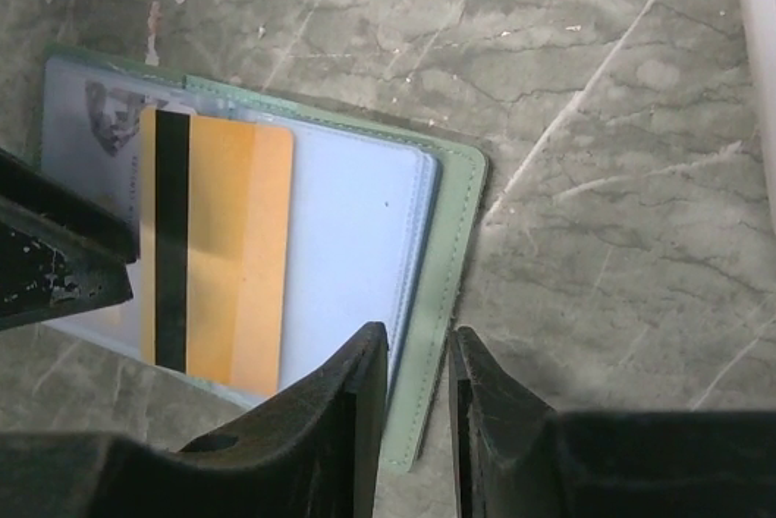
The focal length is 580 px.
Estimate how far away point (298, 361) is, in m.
0.182
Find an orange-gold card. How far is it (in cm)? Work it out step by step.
Pixel: (214, 176)
Endpoints: (201, 376), (218, 118)
Apparent size = sqrt((218 - 201)**2 + (376 - 118)**2) = 259 px
Physical size ~ 8.5 cm
Distance = focal length * physical size / apparent size = 580 * 8.5 / 259 = 19.0 cm
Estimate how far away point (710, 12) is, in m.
0.137
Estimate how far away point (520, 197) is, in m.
0.159
